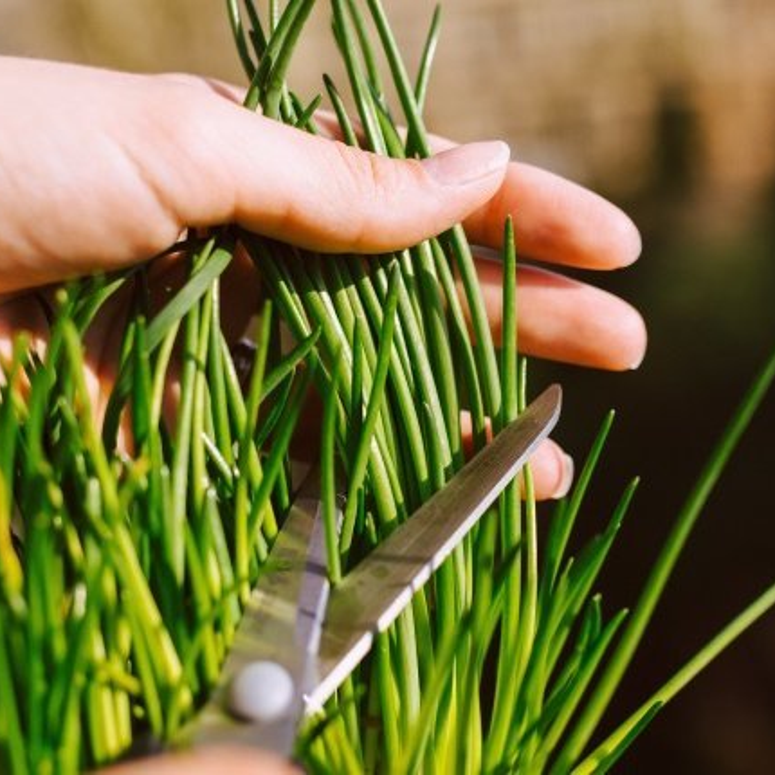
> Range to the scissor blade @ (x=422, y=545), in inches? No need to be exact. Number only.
11
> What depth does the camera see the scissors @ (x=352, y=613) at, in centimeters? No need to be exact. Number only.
28
